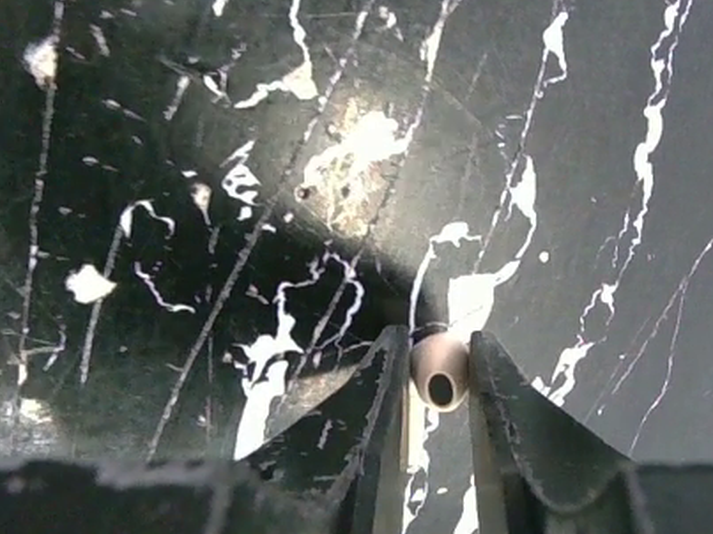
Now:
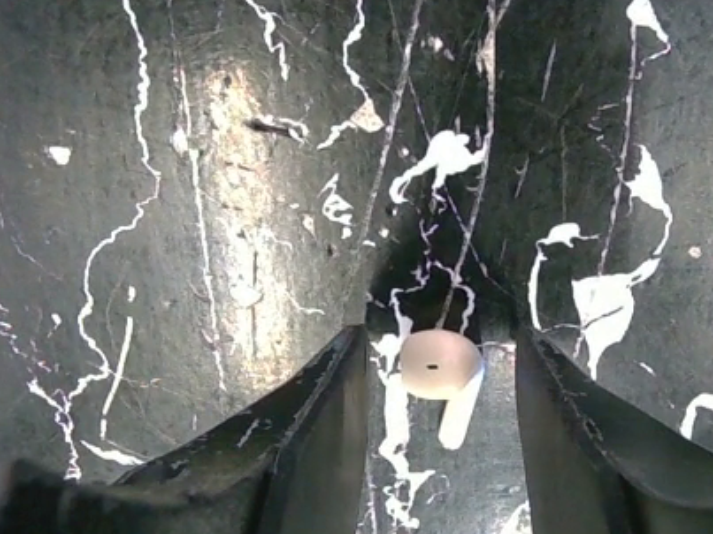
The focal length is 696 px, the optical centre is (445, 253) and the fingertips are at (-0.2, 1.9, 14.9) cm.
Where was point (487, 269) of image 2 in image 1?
[381, 265]
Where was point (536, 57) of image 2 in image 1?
[471, 58]
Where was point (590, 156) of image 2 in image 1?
[489, 161]
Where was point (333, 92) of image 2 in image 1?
[270, 44]
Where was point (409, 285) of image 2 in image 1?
[300, 279]
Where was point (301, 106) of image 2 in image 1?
[228, 52]
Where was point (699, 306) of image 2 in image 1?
[535, 305]
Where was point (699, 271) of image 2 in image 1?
[542, 274]
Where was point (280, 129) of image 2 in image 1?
[194, 74]
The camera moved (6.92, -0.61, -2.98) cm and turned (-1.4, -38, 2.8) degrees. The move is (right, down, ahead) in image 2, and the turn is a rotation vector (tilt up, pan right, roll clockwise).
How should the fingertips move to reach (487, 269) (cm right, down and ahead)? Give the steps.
In image 1: (381, 265)
Lens distortion: small
Corrected for the turn = (381, 265) rotated by (1.4, 38, -2.8) degrees = (893, 238)
Shift in x = 893 − 487 = 406 px
Pixels from centre = 893 − 445 = 448 px
Depth = (focal length × move right − pixels from centre × move ahead) ÷ shift = (696 × 6.92 − 448 × (-2.98)) ÷ 406 = (4816.32 − (-1335.04)) ÷ 406 = 6151.36 ÷ 406 = 15.2 cm
Right of the camera = (x − centre x) × depth ÷ focal length = (487 − 445) × 15.2 ÷ 696 = 0.9 cm
Down from the camera = (y − centre y) × depth ÷ focal length = (269 − 253) × 15.2 ÷ 696 = 0.3 cm
From the fingertips = (right, down, depth) − fingertips = (0.9, 0.3, 15.2) − (-0.2, 1.9, 14.9) = (1.1, -1.6, 0.3) cm
If I closed now, would that point be between the fingertips? maybe
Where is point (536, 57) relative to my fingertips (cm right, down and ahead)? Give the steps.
In image 1: (471, 58)
Lens distortion: small
Corrected for the turn = (471, 58) rotated by (1.4, 38, -2.8) degrees = (1019, -38)
Shift in x = 1019 − 536 = 483 px
Pixels from centre = 1019 − 445 = 574 px
Depth = (focal length × move right − pixels from centre × move ahead) ÷ shift = (696 × 6.92 − 574 × (-2.98)) ÷ 483 = (4816.32 − (-1710.52)) ÷ 483 = 6526.84 ÷ 483 = 13.5 cm
Right of the camera = (x − centre x) × depth ÷ focal length = (536 − 445) × 13.5 ÷ 696 = 1.8 cm
Down from the camera = (y − centre y) × depth ÷ focal length = (57 − 253) × 13.5 ÷ 696 = -3.8 cm
From the fingertips = (right, down, depth) − fingertips = (1.8, -3.8, 13.5) − (-0.2, 1.9, 14.9) = (2.0, -5.7, -1.4) cm
If I closed now, would that point be between the fingertips? no
